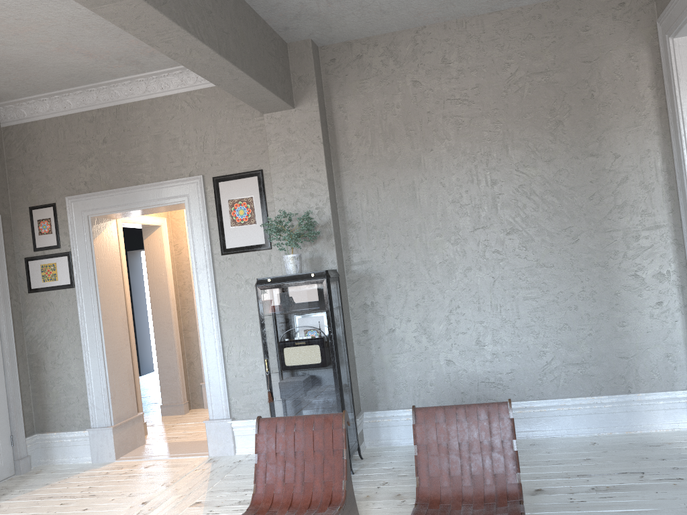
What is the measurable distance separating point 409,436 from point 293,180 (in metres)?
2.25

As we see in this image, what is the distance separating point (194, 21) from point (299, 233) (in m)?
1.88

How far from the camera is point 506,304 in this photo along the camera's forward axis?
15.1 ft

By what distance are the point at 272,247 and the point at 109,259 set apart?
5.60 ft

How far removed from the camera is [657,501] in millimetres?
3227

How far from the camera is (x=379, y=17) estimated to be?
14.6 ft

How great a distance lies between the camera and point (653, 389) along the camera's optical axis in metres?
4.40

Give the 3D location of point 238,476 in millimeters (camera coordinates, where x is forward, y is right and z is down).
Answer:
(4476, -984, 1650)

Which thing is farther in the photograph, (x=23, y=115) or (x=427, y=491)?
(x=23, y=115)

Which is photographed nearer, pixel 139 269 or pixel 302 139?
pixel 302 139

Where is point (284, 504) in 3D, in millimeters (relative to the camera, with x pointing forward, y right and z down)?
(2978, -426, 1239)

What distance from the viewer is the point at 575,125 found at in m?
4.49

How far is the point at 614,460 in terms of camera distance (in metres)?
3.90

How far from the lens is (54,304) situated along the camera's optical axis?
5.43 meters

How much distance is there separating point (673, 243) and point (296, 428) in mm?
3054

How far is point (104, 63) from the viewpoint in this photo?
15.5ft

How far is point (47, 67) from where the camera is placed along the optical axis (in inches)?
183

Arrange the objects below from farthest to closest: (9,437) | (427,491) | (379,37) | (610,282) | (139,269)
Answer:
(139,269), (9,437), (379,37), (610,282), (427,491)

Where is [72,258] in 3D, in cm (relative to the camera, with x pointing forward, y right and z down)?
(535, -267, 1)

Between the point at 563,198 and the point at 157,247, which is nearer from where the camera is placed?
the point at 563,198

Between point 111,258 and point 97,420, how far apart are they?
4.84 ft

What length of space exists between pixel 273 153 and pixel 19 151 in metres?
2.56

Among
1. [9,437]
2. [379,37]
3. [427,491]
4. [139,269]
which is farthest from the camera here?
[139,269]
